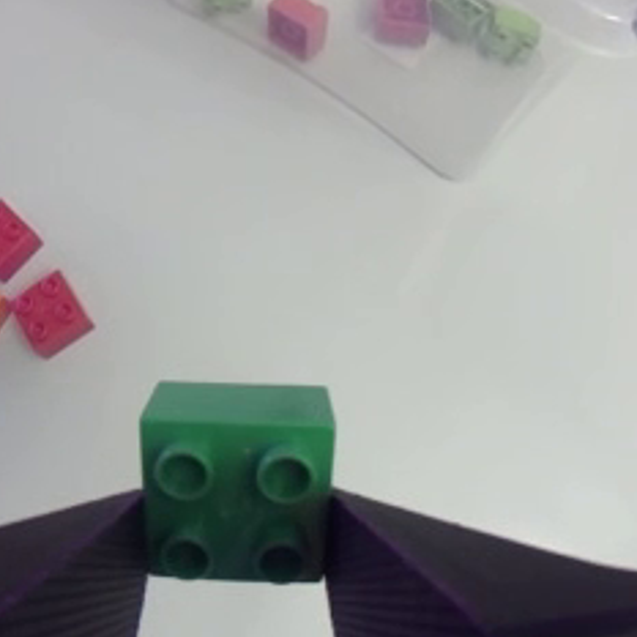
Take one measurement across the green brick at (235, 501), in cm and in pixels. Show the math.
Actual size ≈ 3.3 cm
Edge pixels: (233, 579), (239, 382)
Size in pixels = sqrt((239 - 233)^2 + (579 - 382)^2) = 197 px
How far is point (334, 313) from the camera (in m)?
0.317
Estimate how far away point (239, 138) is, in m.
0.342
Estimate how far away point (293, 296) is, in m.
0.319
